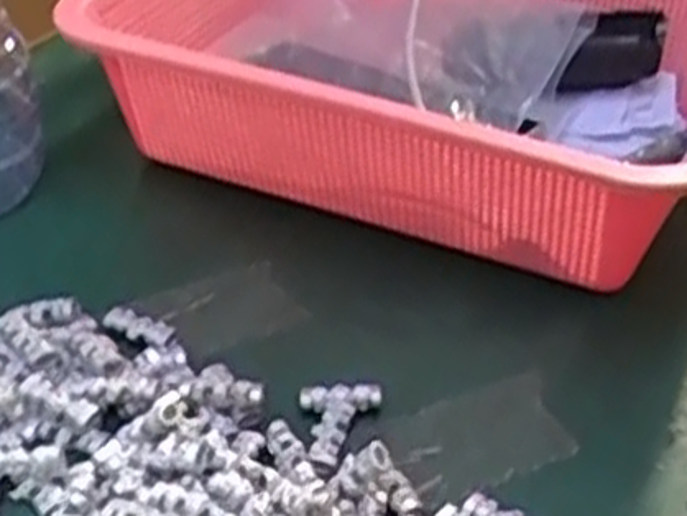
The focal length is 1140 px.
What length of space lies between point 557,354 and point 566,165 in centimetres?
8.2

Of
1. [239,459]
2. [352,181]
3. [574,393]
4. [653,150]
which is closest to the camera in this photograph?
[239,459]

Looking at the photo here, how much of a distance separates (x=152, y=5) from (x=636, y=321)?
0.887ft

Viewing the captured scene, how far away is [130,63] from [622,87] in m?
0.233

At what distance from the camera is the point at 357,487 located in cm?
37.2

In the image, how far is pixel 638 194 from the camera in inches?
15.91

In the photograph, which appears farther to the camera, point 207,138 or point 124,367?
point 207,138

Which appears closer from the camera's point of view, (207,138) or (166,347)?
(166,347)

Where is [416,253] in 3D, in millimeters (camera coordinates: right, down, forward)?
(32, -2, 500)

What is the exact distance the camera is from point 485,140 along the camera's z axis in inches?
16.60

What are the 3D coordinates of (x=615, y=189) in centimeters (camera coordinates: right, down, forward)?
(9.7, -2.4, 40.6)

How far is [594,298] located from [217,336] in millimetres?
157

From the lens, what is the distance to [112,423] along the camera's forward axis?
41.3 cm

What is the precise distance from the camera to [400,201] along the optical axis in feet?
1.585

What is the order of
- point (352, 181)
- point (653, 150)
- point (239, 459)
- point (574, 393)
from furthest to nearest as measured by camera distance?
point (653, 150) → point (352, 181) → point (574, 393) → point (239, 459)

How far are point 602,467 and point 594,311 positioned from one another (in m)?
0.089

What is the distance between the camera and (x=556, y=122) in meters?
0.537

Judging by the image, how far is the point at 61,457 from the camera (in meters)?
0.381

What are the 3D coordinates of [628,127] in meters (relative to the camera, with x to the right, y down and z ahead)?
(0.135, -0.062, 0.536)

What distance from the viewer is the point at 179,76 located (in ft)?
1.594

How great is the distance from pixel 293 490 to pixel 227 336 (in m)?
0.100

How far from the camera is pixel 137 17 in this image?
53.8 cm
